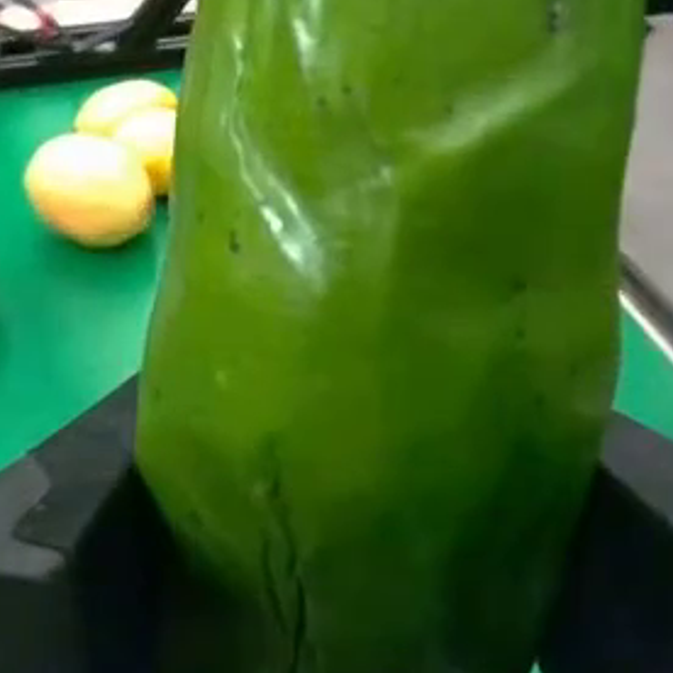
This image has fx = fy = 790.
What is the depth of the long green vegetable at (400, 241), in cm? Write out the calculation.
Real span ≈ 3.9 cm
Edge pixels: (174, 221), (619, 261)
Span in pixels = √((619 - 174)² + (261 - 221)²) = 447 px
Distance = focal length × real span / span in pixels = 790 × 3.9 / 447 = 6.9 cm
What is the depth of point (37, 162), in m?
0.443
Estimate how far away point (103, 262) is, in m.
0.444
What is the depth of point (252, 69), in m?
0.065
